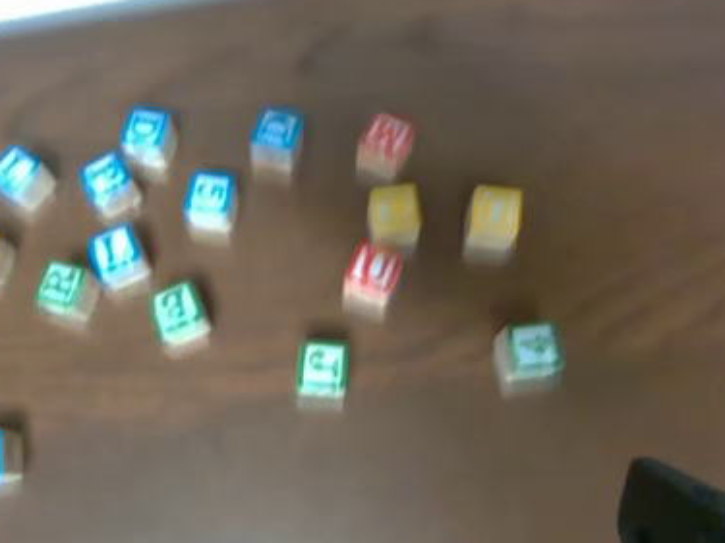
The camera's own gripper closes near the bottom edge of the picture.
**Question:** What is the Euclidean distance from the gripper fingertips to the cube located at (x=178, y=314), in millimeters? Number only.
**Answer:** 320

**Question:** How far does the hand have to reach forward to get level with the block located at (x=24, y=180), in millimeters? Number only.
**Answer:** 370

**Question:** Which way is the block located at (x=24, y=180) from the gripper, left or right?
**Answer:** left

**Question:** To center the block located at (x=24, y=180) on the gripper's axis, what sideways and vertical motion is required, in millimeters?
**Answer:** 187 left, then 34 down

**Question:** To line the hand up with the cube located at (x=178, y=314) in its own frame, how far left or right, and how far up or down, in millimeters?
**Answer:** 69 left, then 104 down

